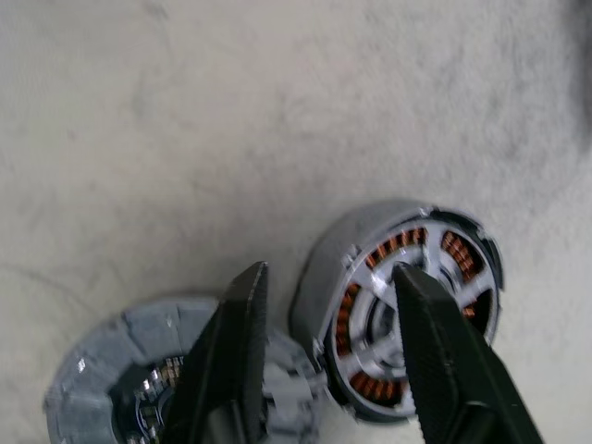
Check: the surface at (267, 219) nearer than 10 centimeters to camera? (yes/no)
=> No
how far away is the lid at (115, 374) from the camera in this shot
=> Roughly 9.9 centimeters.
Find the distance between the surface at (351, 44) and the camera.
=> Close to 14.0 centimeters.
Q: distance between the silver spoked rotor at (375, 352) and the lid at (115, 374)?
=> 8.9 centimeters
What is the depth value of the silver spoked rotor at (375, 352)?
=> The silver spoked rotor at (375, 352) sits about 13.8 centimeters away.
